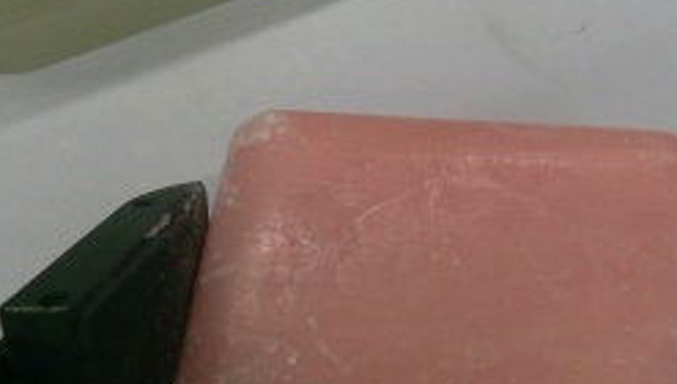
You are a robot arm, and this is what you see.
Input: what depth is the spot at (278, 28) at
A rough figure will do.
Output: around 139 mm
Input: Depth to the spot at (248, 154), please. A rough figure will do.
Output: around 82 mm
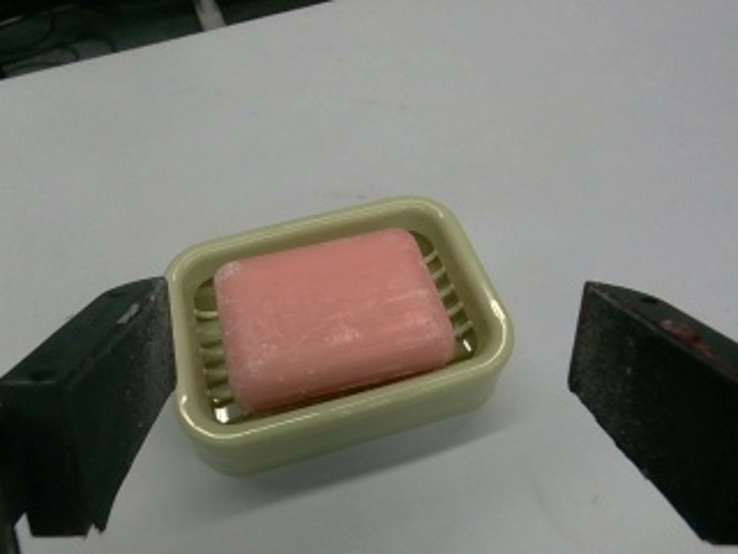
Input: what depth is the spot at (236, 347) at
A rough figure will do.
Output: around 164 mm
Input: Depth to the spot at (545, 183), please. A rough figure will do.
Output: around 270 mm
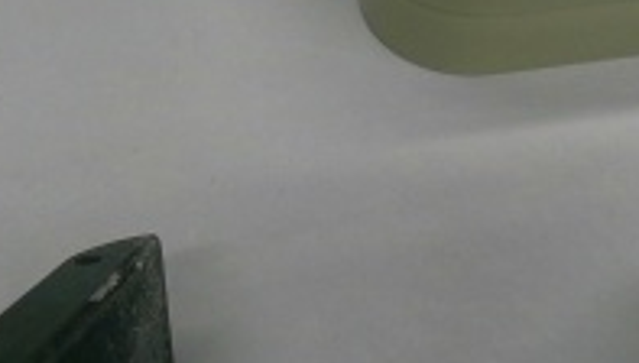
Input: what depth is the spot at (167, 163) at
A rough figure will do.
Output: around 122 mm
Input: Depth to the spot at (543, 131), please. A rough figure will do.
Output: around 120 mm
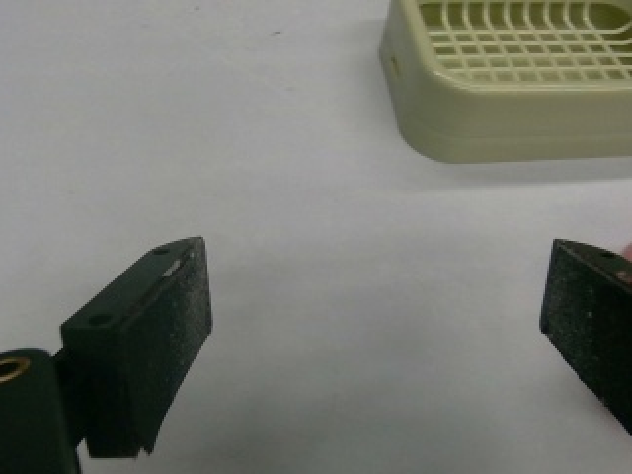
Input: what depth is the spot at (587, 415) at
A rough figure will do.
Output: around 117 mm
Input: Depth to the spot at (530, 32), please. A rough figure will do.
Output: around 186 mm
